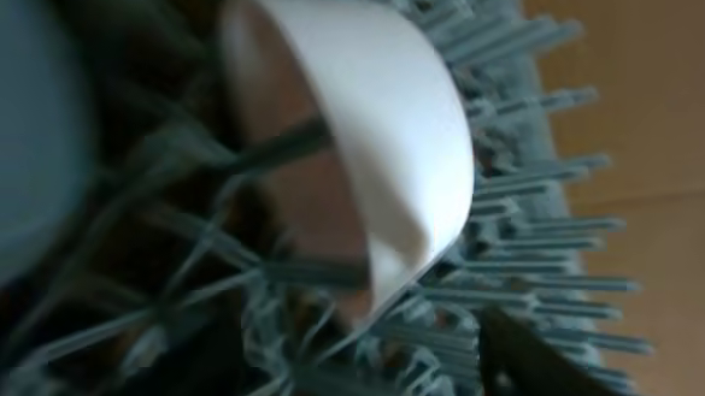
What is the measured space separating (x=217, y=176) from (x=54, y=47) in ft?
0.269

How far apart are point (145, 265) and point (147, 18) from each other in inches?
4.47

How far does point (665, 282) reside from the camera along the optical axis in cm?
41.1

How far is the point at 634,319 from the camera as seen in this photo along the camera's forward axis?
0.436 meters

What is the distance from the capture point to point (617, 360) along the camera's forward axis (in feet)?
1.492

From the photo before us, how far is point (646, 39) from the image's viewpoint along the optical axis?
380 mm

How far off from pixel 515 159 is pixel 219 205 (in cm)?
27.8

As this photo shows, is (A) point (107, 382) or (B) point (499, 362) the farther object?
(A) point (107, 382)

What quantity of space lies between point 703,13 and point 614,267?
0.262 m

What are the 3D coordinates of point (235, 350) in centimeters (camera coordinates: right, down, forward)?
(-2.6, 3.5, 8.8)

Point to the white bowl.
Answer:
(392, 139)

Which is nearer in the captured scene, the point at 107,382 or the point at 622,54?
the point at 107,382

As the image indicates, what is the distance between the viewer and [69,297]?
0.485ft

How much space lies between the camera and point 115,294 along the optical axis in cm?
15.8

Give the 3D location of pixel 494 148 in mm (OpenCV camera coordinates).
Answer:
(125, -43, 343)

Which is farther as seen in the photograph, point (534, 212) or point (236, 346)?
point (534, 212)

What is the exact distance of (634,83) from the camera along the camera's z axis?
39.3 centimetres

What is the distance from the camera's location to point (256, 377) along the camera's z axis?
0.625 ft
